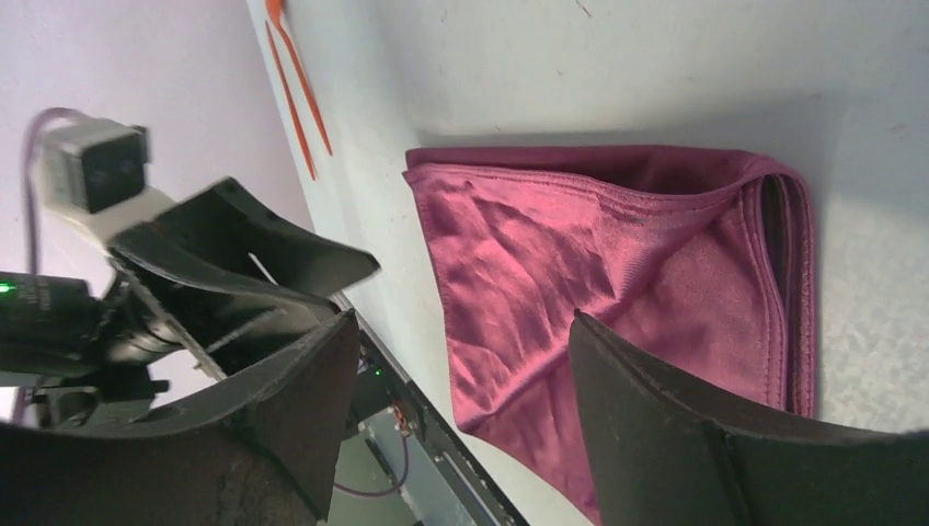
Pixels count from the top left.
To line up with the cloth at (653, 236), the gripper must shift right.
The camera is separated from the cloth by 16.0 centimetres.
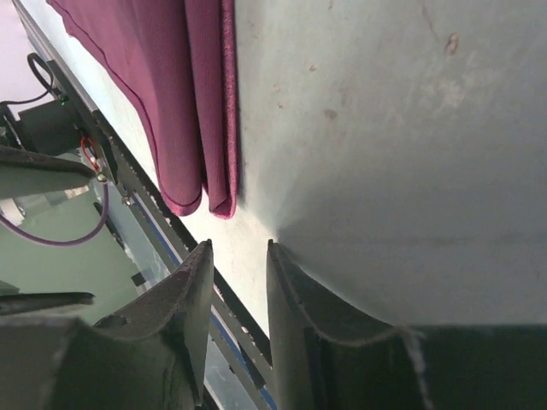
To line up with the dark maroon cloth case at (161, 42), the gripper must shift left.
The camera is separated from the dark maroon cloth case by 11.3 centimetres.
